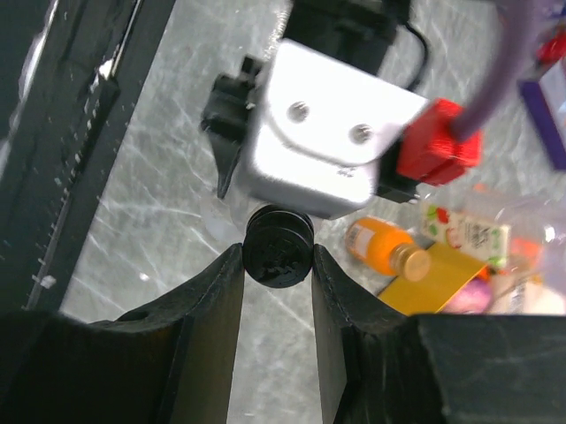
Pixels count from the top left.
If the photo were rotated 180 degrees, which side of the bottle at pixel (384, 246) would the black cap at pixel (279, 234) be on, right or left?
right
If you tore the picture into two strips with a vertical tear separating the bottle at pixel (384, 246) from the black cap at pixel (279, 234), which strip would the bottle at pixel (384, 246) be on, the left or right strip?
right
If the camera may only move in a straight line, which of the bottle at pixel (384, 246) or the black cap at pixel (279, 234) is the shorter trip to bump?
the black cap
Suppose a radar at the camera lens pinged once. Would the echo off the bottle at pixel (384, 246) arrive after the echo off the black cap at pixel (279, 234)?
yes
